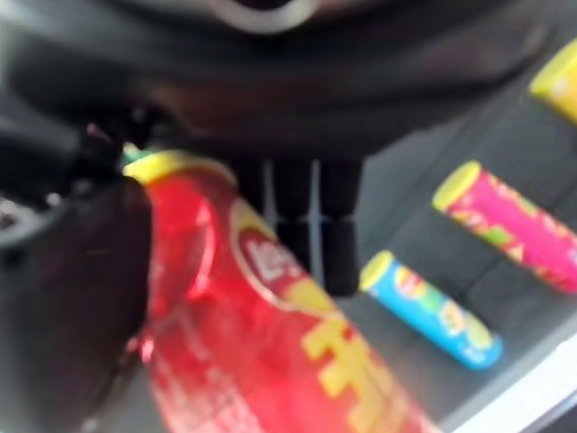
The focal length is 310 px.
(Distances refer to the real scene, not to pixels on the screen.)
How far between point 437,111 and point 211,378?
2.84 inches

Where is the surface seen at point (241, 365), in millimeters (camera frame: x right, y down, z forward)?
(-10, 32, 66)

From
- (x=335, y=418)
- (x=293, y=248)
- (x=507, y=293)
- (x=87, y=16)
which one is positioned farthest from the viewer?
(x=507, y=293)

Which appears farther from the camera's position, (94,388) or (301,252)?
(301,252)

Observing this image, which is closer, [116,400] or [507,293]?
[116,400]

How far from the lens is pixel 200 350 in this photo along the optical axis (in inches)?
2.67

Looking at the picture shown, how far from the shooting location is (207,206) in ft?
0.250

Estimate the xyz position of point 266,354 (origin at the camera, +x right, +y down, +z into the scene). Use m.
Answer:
(-0.005, 0.030, 0.067)

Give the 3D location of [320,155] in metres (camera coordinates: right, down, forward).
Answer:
(0.008, -0.015, 0.080)

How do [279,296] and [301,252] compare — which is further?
[301,252]

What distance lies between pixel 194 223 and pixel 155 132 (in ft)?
0.072

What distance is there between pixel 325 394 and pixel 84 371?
0.047 metres

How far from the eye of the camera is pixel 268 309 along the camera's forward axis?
0.070 meters

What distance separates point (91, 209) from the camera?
0.165 feet

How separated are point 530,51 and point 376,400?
75mm

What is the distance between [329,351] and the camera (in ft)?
0.230

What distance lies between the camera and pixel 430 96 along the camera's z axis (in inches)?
2.29

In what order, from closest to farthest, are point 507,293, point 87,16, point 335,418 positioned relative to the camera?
point 87,16 → point 335,418 → point 507,293

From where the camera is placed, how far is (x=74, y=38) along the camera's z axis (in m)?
0.044

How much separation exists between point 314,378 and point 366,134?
0.054 meters

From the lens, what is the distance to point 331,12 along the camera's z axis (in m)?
0.045

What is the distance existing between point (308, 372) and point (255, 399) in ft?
0.040

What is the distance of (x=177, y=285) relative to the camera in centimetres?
7.2
